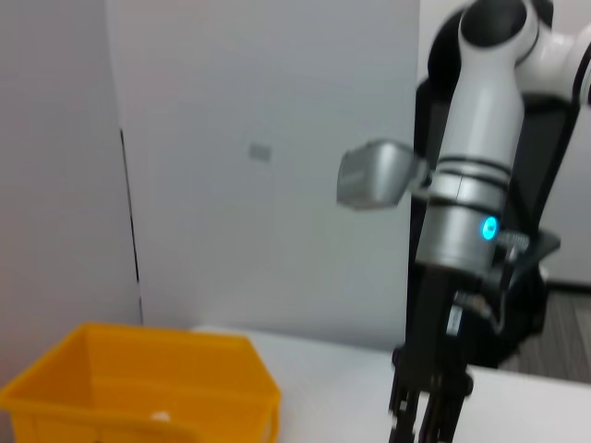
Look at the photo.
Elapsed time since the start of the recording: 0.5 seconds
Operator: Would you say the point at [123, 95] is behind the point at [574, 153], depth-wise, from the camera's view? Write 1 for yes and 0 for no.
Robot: 0
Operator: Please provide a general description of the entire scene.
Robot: A white and silver robotic arm with a black end tool extends downward on the right side of the scene. An orange-yellow open container rests at the lower left near a white surface. Plain, light grey panels form most of the background.
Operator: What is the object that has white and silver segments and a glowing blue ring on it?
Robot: It is a robotic arm.
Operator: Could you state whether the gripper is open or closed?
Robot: The state of the gripper cannot be determined with certainty, as the end of the black tool is blurry and extends to the bottom edge of the photo.
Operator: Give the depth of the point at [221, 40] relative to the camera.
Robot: 72.6 cm, roughly.
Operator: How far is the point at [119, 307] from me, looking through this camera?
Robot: 80.8 cm, roughly.
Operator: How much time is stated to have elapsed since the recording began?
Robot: The stated elapsed time is 0.5 seconds.
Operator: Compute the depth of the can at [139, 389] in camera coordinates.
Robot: Looks like 59.3 cm.
